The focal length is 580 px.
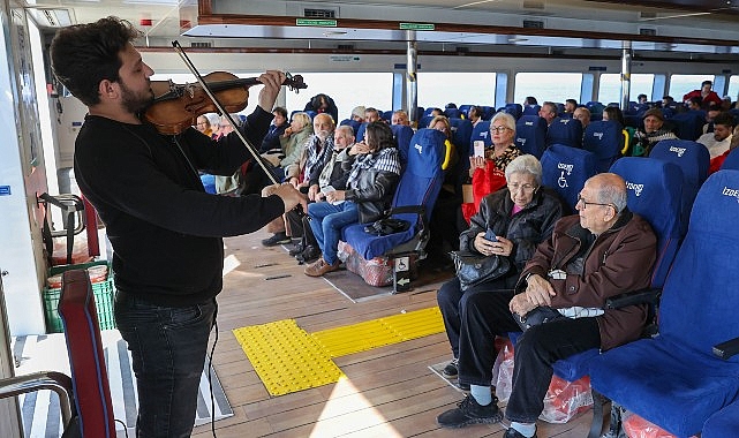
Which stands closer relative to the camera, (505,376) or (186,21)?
(505,376)

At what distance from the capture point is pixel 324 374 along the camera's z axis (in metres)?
3.11

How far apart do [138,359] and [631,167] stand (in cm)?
226

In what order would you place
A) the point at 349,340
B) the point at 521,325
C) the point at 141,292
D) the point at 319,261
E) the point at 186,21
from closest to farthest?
1. the point at 141,292
2. the point at 521,325
3. the point at 349,340
4. the point at 319,261
5. the point at 186,21

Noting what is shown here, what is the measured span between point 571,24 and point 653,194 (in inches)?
231

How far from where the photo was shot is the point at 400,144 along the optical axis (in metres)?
4.85

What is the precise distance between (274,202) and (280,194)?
4 centimetres

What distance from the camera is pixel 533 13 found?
283 inches

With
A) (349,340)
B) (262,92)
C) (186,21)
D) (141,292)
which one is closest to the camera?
(141,292)

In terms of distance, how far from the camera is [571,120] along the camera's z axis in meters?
5.67

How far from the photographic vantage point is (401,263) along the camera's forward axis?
14.1 feet

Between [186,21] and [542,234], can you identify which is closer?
[542,234]

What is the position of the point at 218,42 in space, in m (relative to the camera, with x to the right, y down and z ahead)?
(-2.40, -2.81, 9.14)

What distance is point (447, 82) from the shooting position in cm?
1232

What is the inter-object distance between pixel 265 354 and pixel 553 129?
3842 millimetres

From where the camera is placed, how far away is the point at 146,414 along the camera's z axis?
1.65 meters

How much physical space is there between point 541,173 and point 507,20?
196 inches

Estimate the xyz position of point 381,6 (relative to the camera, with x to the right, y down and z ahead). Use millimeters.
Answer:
(129, -2378, 6430)

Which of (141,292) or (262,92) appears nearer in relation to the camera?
(141,292)

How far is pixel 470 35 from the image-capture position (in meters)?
7.50

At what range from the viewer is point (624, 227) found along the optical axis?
2412 mm

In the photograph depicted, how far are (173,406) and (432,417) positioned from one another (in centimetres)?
140

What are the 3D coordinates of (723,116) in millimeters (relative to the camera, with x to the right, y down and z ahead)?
(3395, -979, 5516)
